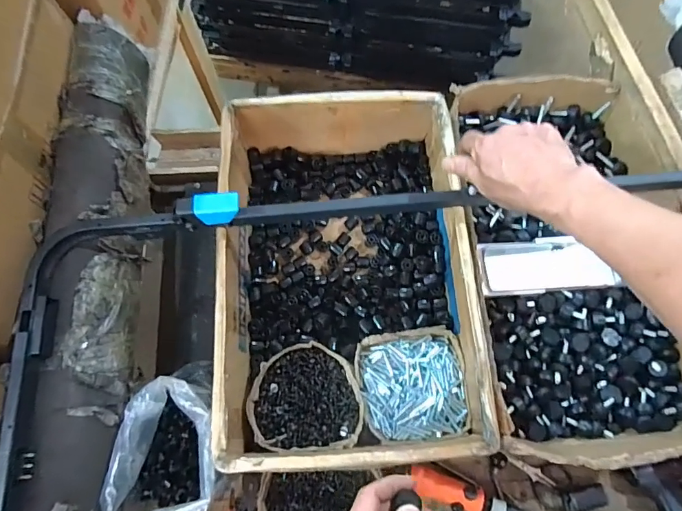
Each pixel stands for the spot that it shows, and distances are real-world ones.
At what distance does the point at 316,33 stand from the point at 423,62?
1.341 ft

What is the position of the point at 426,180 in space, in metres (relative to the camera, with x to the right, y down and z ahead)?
(0.152, -0.133, 0.777)

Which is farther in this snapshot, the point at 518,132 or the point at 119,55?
the point at 119,55

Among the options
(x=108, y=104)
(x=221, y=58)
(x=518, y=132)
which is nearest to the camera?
(x=518, y=132)

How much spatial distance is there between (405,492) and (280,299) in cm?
38.3

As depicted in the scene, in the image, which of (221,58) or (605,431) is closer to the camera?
(605,431)

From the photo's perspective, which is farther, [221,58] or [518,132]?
[221,58]

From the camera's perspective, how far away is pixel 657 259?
1.110 feet

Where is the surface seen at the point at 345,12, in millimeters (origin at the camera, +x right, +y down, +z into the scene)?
(14, -716, 1301)

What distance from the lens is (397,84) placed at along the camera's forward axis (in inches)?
61.87

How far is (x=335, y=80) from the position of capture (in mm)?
1632

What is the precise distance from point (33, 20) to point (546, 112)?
0.83 metres

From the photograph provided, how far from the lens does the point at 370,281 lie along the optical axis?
74.3 centimetres

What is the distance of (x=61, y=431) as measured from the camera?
53.0 cm

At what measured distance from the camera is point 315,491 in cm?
65.7

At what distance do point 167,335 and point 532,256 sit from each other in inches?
25.84

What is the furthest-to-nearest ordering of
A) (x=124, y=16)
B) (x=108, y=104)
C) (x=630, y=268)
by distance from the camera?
(x=124, y=16) > (x=108, y=104) > (x=630, y=268)

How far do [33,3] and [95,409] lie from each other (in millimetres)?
561

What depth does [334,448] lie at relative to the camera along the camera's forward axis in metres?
0.61

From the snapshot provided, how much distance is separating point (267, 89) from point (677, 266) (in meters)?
1.65

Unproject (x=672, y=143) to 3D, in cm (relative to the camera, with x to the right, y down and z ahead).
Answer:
(50.0, -16.9, 65.5)

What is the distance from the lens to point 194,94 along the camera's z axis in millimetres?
1206

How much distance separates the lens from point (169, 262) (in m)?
0.85
